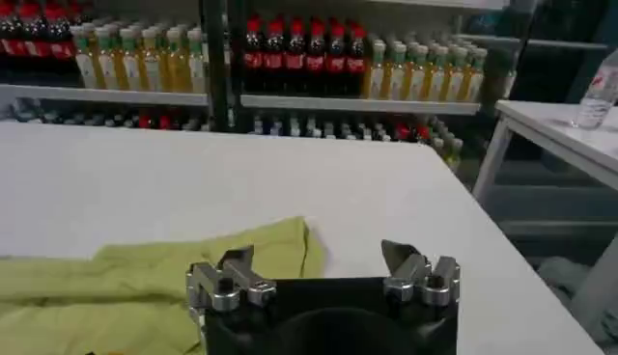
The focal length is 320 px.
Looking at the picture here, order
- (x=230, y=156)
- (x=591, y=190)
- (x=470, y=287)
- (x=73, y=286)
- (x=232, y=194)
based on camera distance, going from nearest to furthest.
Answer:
(x=73, y=286) → (x=470, y=287) → (x=232, y=194) → (x=230, y=156) → (x=591, y=190)

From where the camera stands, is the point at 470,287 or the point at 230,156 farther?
the point at 230,156

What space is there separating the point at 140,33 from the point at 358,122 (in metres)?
0.856

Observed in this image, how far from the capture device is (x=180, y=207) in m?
0.423

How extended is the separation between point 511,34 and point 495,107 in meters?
0.246

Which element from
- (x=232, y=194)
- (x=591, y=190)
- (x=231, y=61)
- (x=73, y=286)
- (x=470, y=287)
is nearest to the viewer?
(x=73, y=286)

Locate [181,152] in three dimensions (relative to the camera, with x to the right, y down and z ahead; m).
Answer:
(-0.232, -0.054, 0.561)

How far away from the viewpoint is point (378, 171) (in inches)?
21.78

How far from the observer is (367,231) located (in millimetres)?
409

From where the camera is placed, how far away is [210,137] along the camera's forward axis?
0.624m

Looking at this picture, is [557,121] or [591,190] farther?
[591,190]

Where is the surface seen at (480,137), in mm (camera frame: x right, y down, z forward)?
(627, -174, 1191)

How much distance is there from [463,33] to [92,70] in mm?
1427

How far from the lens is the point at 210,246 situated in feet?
1.190

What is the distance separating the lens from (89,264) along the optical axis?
32.7cm

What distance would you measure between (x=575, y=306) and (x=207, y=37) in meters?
1.183

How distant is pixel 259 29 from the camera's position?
3.415 ft

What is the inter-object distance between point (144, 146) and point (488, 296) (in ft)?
1.883

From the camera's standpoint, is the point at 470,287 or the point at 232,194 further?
the point at 232,194

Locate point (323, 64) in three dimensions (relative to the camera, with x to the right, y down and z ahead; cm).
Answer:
(3.4, -40.6, 108.5)

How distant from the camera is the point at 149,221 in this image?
1.296ft

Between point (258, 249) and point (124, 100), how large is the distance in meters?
0.994

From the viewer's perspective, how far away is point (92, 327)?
0.266 m
